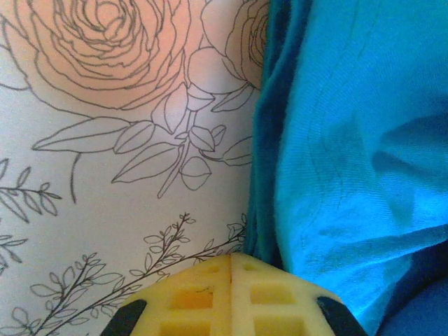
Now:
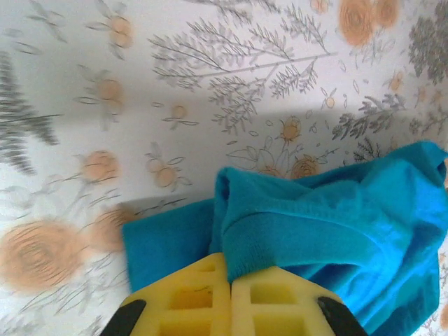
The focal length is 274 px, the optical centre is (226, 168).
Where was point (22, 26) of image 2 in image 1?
out of view
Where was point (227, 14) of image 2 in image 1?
out of view
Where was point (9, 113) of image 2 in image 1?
out of view
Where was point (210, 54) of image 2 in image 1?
out of view
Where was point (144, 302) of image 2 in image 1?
on the gripper
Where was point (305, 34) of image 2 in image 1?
out of view
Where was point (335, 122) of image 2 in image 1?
out of view
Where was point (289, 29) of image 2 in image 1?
out of view
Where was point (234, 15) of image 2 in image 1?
out of view
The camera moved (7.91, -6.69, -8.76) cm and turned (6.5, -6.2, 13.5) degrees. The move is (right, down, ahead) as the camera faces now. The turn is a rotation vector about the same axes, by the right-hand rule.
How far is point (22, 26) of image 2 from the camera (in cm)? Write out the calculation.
Match in image 1: out of view, so can't triangulate
Depth ≈ 13.4 cm
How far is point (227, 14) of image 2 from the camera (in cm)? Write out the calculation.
Match in image 1: out of view, so can't triangulate
Depth ≈ 18.1 cm
